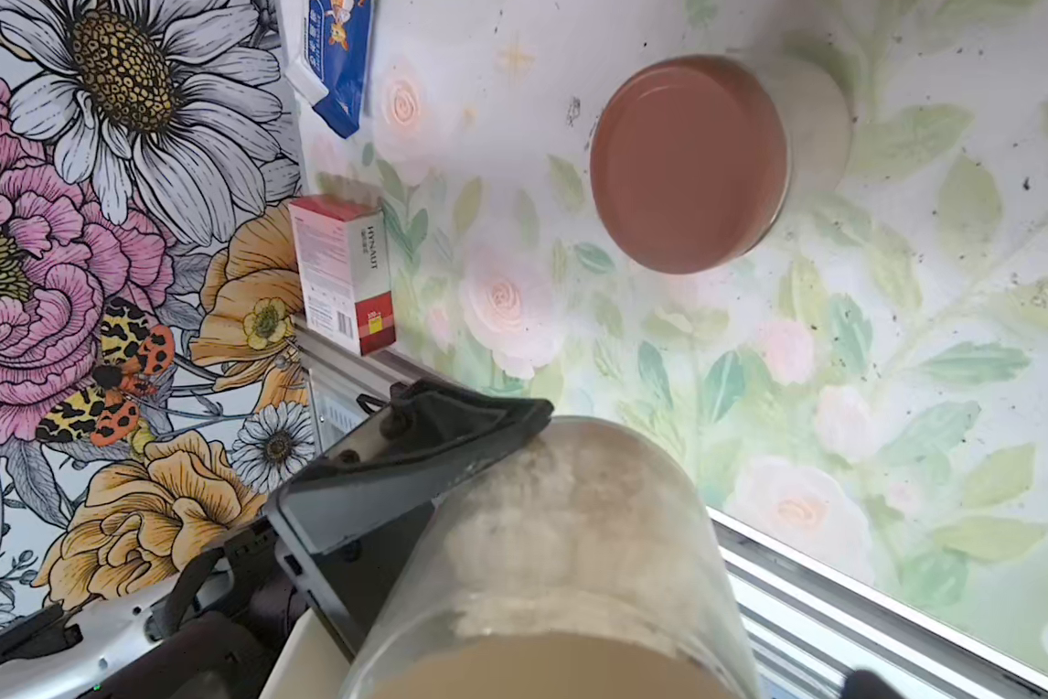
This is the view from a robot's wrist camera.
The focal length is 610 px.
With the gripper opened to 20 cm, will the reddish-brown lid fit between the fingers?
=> yes
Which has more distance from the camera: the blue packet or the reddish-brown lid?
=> the blue packet
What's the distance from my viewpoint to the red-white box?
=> approximately 56.7 cm
